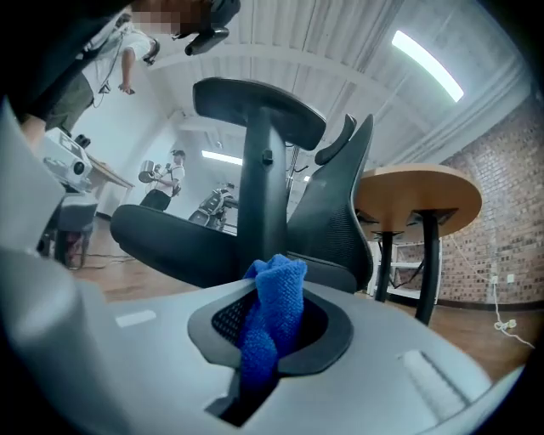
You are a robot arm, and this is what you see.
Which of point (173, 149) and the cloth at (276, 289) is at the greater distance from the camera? Point (173, 149) is farther.
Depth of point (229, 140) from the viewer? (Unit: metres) That's 3.057m.
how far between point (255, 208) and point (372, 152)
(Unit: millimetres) Around 3533mm.
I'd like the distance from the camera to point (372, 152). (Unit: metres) Looks like 2.376m.
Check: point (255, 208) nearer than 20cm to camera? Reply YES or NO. YES
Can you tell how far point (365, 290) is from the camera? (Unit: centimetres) Roughly 185.3cm.
